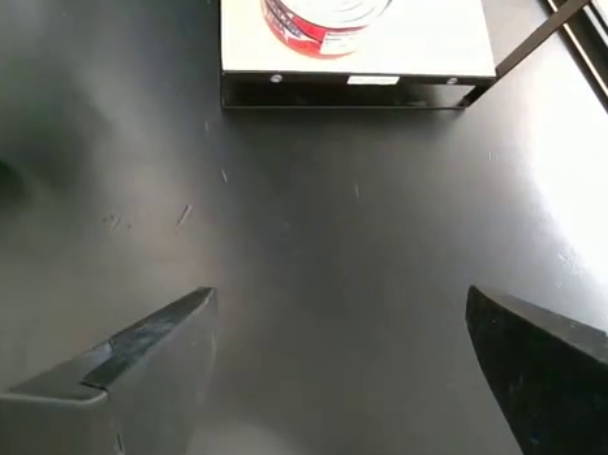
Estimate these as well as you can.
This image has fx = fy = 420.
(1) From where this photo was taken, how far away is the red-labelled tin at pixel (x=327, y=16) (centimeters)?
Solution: It's roughly 26.3 cm from the lens.
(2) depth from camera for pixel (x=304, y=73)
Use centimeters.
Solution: Roughly 28.9 cm from the viewpoint.
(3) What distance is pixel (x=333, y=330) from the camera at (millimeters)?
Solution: 297 mm, roughly.
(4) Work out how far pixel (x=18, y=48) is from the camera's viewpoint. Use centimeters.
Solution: About 30.2 cm.
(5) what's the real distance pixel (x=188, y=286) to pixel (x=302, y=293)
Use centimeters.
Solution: Estimated: 7.9 cm.
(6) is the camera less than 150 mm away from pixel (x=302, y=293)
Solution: Nope.
